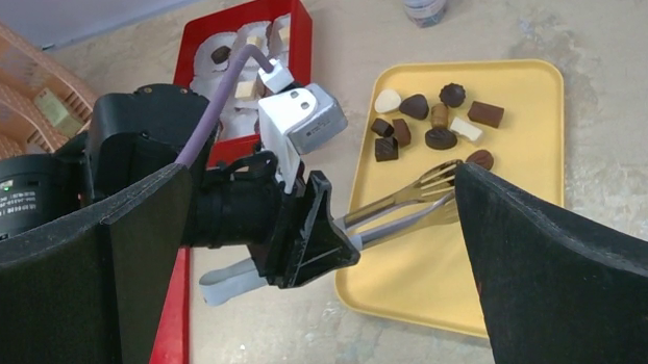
Input: If the gripper's lateral error is its position minus the brown chocolate near (484, 113)'s, with rightward positive in the camera view, is that error positive or negative?
Output: negative
Input: Of the gripper's right or left sides in the wrist camera view, which one lacks the chocolate group near (454, 92)?
Output: left
